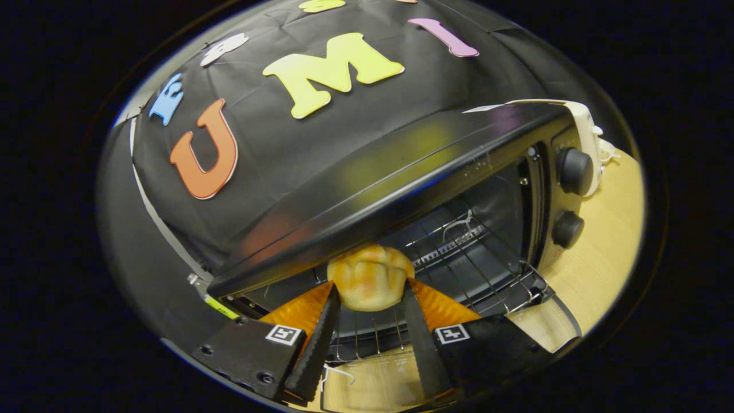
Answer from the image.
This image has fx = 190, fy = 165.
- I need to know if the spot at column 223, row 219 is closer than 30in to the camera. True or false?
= true
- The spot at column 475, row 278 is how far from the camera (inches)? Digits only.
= 6.1
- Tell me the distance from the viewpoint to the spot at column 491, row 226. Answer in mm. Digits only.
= 165
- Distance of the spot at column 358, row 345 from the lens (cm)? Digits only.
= 14.9
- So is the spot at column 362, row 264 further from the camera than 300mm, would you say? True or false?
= false
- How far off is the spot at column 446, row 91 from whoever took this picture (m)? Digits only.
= 0.370
